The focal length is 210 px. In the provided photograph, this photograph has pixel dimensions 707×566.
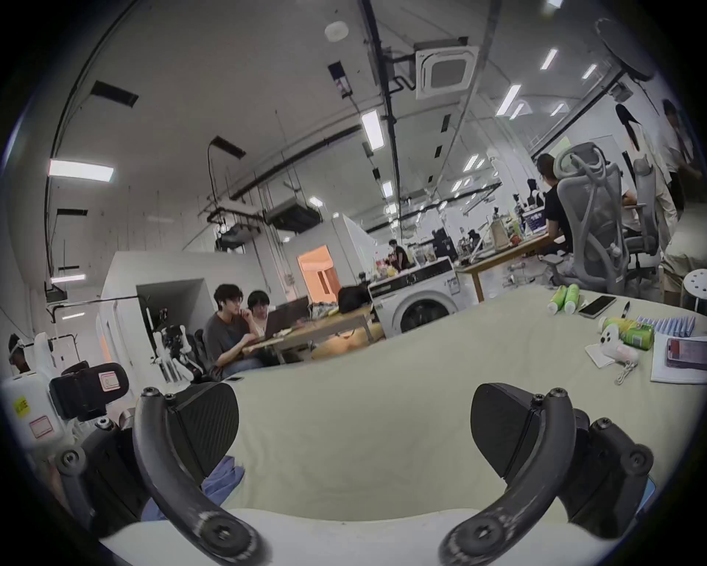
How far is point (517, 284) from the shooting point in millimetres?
2460

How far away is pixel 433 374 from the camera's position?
539mm

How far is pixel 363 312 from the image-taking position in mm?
1221

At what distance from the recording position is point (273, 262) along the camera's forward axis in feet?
20.423

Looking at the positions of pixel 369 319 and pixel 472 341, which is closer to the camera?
pixel 472 341

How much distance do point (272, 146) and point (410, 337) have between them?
5976 mm

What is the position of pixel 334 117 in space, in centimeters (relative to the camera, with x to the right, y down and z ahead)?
(-49.6, -434.9, 436.5)

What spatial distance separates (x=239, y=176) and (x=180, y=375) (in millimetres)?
5470

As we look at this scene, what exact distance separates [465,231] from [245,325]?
794.6 cm

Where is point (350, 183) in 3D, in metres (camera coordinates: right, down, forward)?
(-0.126, -4.108, 7.996)

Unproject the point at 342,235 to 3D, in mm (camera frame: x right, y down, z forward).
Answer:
(-338, -1488, 6428)

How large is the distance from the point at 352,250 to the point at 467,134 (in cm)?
575.1

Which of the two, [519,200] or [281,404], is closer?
[281,404]

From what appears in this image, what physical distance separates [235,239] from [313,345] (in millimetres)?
5117

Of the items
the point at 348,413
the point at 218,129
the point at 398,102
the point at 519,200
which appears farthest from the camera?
the point at 398,102

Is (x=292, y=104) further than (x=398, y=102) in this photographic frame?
No

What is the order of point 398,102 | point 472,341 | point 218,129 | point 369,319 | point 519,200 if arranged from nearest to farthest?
point 472,341, point 369,319, point 218,129, point 519,200, point 398,102

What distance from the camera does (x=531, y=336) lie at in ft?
1.450

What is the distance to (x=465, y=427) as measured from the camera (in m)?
0.292

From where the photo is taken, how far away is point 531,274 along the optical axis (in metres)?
2.574

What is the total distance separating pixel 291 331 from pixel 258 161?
5.756 m

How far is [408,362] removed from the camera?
2.281 feet

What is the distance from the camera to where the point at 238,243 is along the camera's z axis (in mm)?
5847
